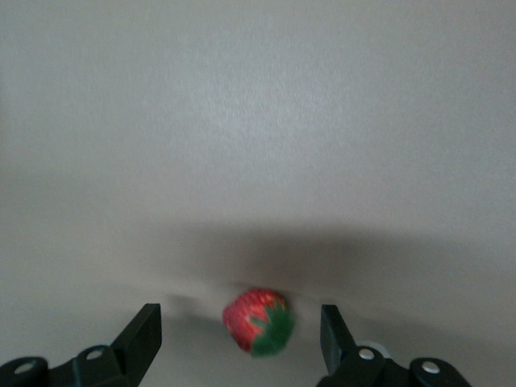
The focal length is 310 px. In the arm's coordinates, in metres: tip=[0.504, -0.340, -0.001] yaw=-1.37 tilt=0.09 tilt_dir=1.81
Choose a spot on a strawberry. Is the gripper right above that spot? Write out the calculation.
Strawberry: pixel (259, 320)
Where the gripper would land: (240, 315)
Offset right in the image ~ 0.011 m
Offset up in the image ~ 0.005 m
Image right, in the arm's axes = (cos(yaw), sin(yaw)) = (cos(-1.37), sin(-1.37)) = (0.199, -0.980)
Image up, in the arm's axes = (-sin(yaw), cos(yaw)) = (0.980, 0.199)
Move = offset right * image right + offset up * image up = 0.011 * (0.199, -0.980) + 0.005 * (0.980, 0.199) = (0.007, -0.010) m
Goal = tip + move = (0.504, -0.340) + (0.007, -0.010) = (0.511, -0.350) m
Distance to move = sqrt(0.007**2 + (-0.010)**2) = 0.012 m
Lined up (within 0.02 m)? 0.012 < 0.02, so yes
